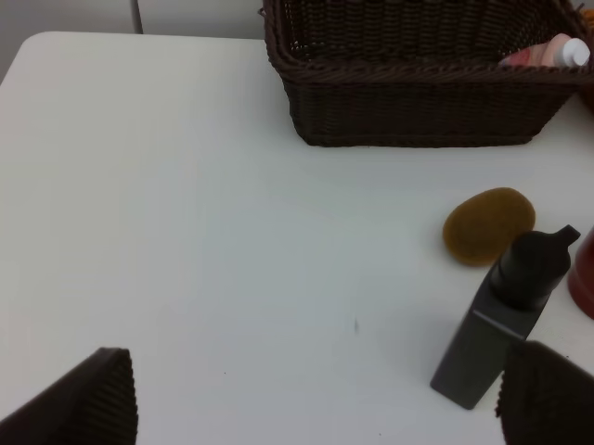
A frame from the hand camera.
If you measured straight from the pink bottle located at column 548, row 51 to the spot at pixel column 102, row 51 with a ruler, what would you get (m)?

Around 0.516 metres.

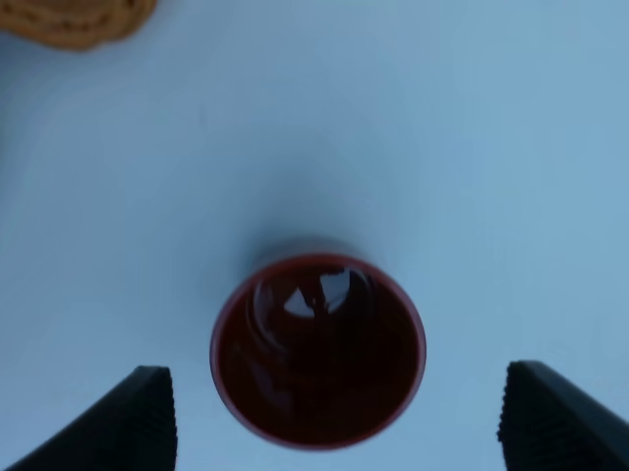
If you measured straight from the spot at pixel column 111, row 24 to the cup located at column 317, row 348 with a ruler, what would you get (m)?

Around 0.173 metres.

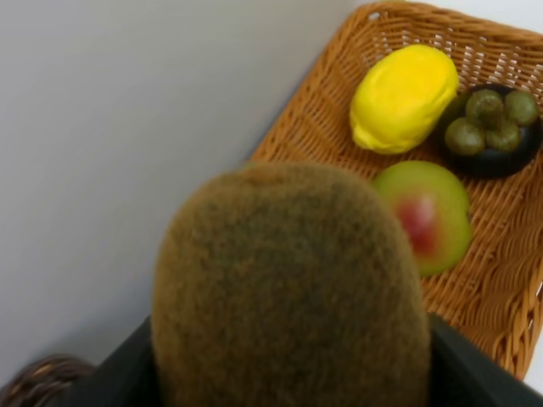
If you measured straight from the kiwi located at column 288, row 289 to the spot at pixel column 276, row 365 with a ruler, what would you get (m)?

Around 0.014 metres.

